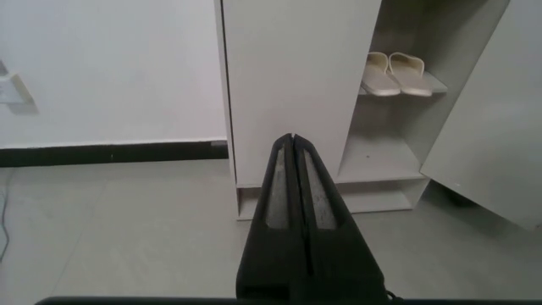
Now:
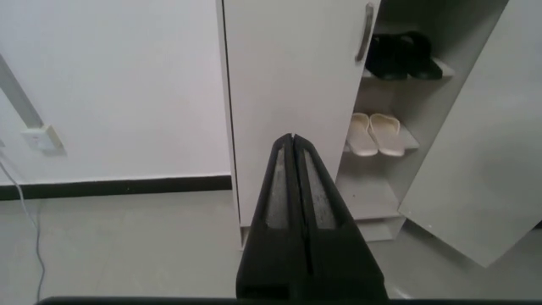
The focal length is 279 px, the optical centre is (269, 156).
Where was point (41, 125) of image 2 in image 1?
[4, 73]
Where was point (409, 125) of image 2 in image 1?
[433, 69]
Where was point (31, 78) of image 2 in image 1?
out of view
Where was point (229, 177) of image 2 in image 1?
[226, 145]
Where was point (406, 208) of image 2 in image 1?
[430, 168]
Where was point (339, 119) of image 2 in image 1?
[357, 33]
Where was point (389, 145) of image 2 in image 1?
[413, 84]
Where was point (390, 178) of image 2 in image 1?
[409, 137]
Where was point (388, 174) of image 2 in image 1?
[406, 132]
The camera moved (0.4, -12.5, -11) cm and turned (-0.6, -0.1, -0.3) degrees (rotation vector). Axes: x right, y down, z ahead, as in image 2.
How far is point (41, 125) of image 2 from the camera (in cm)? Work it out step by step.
In image 1: (4, 73)
Lens distortion: small
Without the rotation = (4, 73) rotated by (0.6, 0.1, 0.3) degrees = (5, 69)
Parallax in y = 69 − 125 = -56 px
Pixels from centre = 69 − 156 = -87 px
Depth = (focal length × move down − pixels from centre × move ahead) ÷ parallax = (279 × (-12.5) − (-87) × (-11)) ÷ (-56) = (-3487.5 − 957) ÷ (-56) = -4444.5 ÷ (-56) = 79.4 cm
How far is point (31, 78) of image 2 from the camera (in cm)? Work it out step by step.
In image 1: out of view, so can't triangulate
Depth by eye ≈ 70.1 cm
